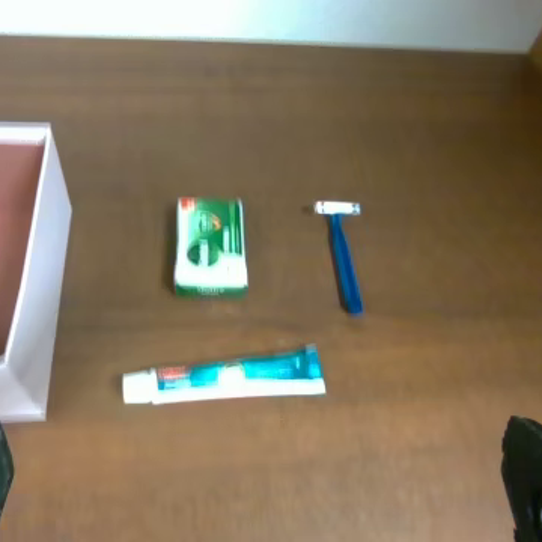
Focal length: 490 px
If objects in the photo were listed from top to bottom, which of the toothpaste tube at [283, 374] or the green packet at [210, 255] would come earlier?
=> the green packet
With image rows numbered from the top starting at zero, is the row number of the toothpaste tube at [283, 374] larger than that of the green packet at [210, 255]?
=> yes
